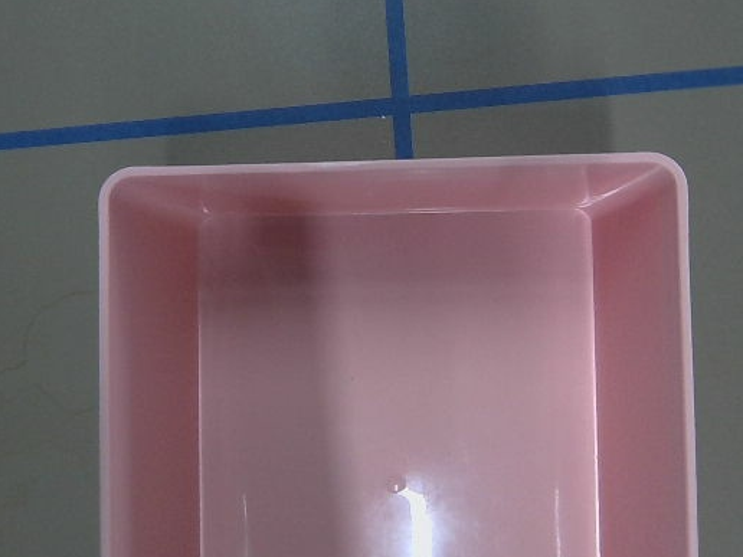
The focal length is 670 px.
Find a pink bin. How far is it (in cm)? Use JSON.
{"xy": [396, 383], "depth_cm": 37.5}
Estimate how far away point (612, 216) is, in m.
0.342
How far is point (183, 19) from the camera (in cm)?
39.2
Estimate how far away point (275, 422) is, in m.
0.379
